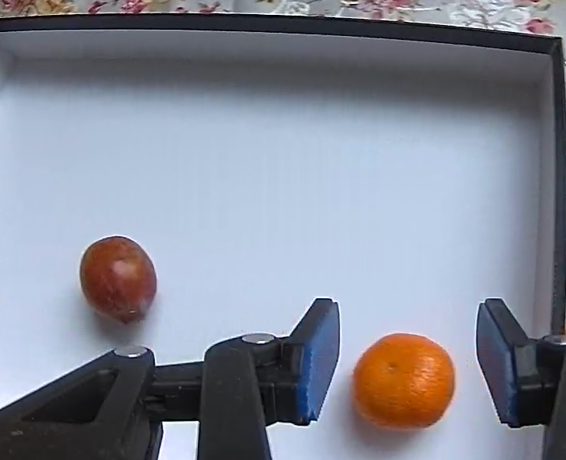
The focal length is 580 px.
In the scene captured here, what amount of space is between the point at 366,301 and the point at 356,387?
4.4cm

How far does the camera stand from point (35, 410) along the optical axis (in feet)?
0.28

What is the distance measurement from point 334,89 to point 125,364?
0.699 feet

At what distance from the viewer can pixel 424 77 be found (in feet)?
0.88

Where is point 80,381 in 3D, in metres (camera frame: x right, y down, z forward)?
(-0.035, 0.026, 0.094)

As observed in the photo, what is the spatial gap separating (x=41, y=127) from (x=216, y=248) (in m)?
0.13

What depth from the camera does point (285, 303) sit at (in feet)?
0.85

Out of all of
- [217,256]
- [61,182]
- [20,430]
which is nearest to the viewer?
[20,430]

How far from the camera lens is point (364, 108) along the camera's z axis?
0.28 meters

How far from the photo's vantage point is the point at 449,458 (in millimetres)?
227

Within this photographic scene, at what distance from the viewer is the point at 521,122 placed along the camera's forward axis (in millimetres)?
259

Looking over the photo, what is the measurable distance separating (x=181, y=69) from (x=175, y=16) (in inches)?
1.48

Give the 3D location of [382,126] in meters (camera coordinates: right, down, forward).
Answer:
(0.047, -0.049, 0.273)

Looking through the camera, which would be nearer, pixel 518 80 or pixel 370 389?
pixel 370 389

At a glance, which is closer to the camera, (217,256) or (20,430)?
(20,430)

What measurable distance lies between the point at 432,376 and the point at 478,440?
0.04 meters

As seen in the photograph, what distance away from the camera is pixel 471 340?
9.36 inches

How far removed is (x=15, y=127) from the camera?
1.052 feet

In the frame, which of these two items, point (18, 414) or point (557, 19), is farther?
point (557, 19)

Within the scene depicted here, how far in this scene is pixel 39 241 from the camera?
0.969 ft

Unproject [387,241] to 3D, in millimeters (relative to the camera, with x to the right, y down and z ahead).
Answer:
(46, 5, 257)

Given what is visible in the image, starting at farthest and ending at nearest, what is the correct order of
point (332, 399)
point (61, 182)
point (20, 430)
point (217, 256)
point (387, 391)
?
point (61, 182)
point (217, 256)
point (332, 399)
point (387, 391)
point (20, 430)
